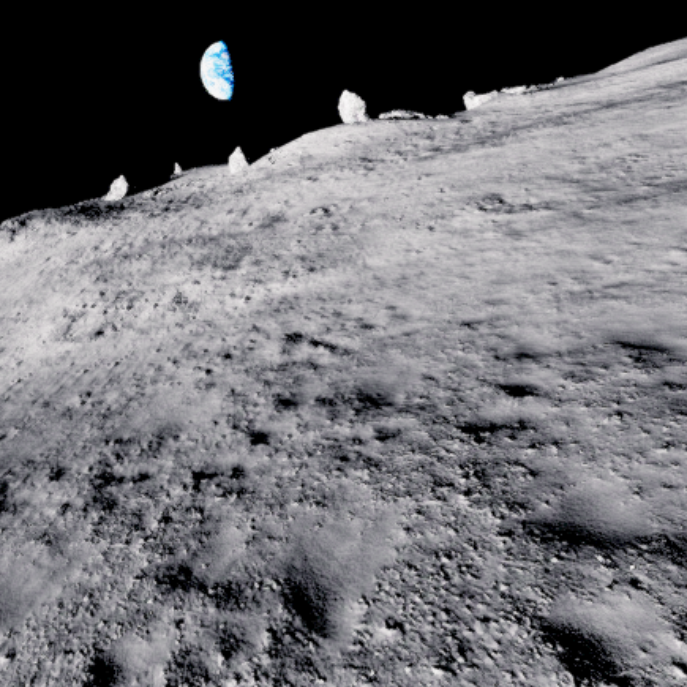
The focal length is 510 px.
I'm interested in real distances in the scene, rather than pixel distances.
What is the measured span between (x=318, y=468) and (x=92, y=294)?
24.6 metres

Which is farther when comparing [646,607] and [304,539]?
[304,539]

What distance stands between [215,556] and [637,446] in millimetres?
4779

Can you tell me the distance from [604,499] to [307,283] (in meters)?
13.9

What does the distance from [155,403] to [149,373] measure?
8.77ft

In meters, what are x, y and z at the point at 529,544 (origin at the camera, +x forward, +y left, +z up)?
(4.35, -1.69, -1.81)

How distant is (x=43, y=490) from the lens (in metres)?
8.96

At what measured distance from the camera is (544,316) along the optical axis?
365 inches

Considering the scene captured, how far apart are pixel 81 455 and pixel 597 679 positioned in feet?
31.6

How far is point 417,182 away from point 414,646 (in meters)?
24.6

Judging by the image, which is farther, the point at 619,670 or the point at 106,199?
the point at 106,199

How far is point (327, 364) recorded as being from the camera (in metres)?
10.6

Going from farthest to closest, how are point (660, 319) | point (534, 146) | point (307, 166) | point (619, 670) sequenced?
point (307, 166) > point (534, 146) > point (660, 319) > point (619, 670)

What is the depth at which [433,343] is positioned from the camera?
385 inches

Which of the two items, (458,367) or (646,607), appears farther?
(458,367)

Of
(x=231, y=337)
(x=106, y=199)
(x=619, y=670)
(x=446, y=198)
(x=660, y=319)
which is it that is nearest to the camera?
(x=619, y=670)

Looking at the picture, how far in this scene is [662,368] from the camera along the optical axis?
6.36m

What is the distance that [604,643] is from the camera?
10.8 ft

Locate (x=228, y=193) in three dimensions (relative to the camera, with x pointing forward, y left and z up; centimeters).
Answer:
(4520, 976, 1278)

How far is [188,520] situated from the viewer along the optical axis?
6.57 m

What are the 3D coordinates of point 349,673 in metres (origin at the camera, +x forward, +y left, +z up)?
(3.74, -0.05, -2.55)

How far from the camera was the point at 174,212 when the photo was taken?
44874 mm

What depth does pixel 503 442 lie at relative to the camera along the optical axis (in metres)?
5.95
